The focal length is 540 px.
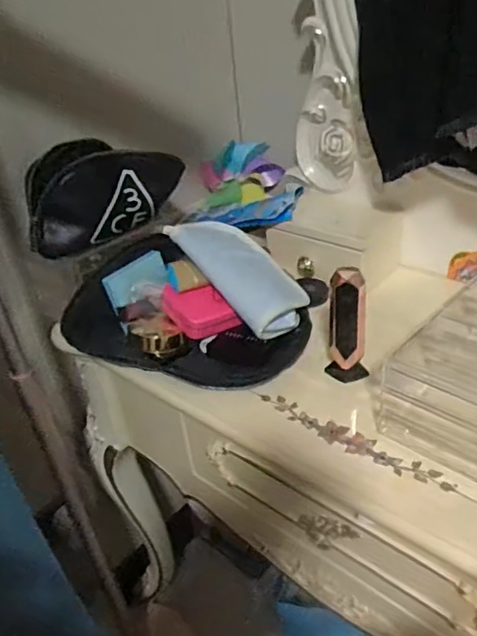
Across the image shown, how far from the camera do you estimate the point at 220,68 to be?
3.217 feet

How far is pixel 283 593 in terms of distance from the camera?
3.421 ft

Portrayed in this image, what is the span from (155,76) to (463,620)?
0.898 m

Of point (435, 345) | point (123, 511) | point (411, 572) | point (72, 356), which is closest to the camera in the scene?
point (411, 572)

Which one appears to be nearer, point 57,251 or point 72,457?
point 57,251

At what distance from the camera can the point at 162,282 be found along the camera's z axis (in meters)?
0.740

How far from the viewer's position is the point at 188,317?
2.279 feet

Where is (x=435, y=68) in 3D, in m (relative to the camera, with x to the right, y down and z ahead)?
(0.232, -0.294, 0.641)

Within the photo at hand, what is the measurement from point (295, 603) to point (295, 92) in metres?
1.007

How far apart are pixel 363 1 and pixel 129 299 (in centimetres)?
48.5

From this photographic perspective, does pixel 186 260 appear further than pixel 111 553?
No

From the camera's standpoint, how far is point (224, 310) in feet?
2.272

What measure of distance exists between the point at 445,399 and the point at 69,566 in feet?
2.246

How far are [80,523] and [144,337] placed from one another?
0.396m

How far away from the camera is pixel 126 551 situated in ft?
3.504

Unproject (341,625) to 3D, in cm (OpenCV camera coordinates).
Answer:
(19.7, 59.1, 102.6)

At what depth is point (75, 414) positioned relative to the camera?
2.884ft

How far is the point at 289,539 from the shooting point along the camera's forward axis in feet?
2.325

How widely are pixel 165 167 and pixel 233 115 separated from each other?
328 millimetres

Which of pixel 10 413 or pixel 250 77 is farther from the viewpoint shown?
pixel 250 77

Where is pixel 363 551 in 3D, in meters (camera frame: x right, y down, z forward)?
(0.138, 0.259, 0.591)

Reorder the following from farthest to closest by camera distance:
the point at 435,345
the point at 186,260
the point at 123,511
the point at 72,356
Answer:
1. the point at 123,511
2. the point at 72,356
3. the point at 186,260
4. the point at 435,345

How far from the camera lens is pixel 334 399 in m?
0.635
